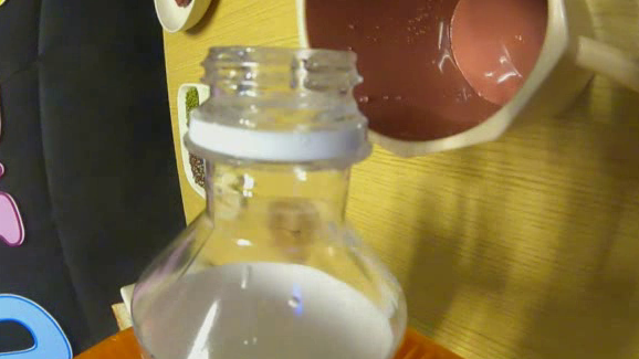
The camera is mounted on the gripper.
Question: Camera-to-surface at (567, 209) range, in metres?
Answer: 0.156

Question: Please determine whether the surface at (459, 229) is closer to the camera than the surface at (35, 13). Write 1 for yes and 0 for no.
Answer: 1

Question: between the surface at (88, 313) and the surface at (440, 67) which is further from camera
Answer: surface at (88, 313)

Question: Not the pixel distance, the real one: how far is the surface at (7, 213) from the surface at (35, 13), in metres?
Answer: 0.459

Question: What's the range from the camera to the surface at (80, 336), in metres?
Answer: 0.576

Question: what depth is the surface at (7, 213) at
(in metres)
Answer: 0.484

Question: Checking: how far is the surface at (459, 229) from the surface at (440, 67), in metres?
Answer: 0.110

